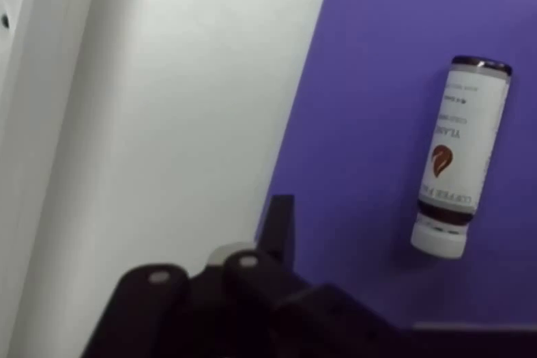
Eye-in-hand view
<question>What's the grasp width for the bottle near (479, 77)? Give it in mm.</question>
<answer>23 mm</answer>
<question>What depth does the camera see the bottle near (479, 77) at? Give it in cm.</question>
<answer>18.8 cm</answer>
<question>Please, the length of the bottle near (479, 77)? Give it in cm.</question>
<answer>7.9 cm</answer>
